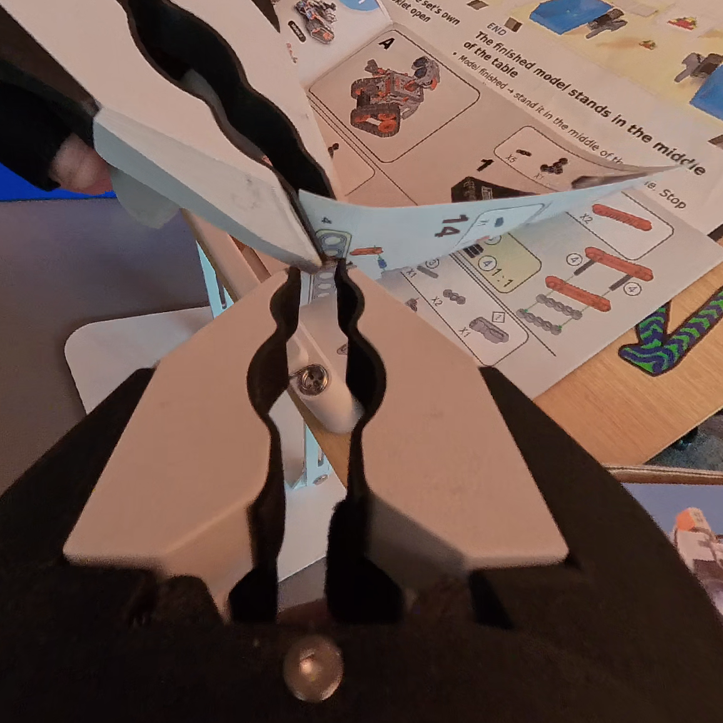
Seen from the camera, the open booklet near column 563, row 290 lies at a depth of 17.8 centimeters.
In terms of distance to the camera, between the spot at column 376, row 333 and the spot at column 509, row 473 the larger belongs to the spot at column 376, row 333.
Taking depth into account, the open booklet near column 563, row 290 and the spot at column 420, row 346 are 9.8 centimeters apart.
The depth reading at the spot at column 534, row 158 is 19.7 centimeters.
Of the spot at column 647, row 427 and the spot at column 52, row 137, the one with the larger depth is the spot at column 647, row 427.
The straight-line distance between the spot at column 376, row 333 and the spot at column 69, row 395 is 29.7 centimeters.
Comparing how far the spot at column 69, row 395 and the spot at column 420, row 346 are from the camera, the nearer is the spot at column 420, row 346.
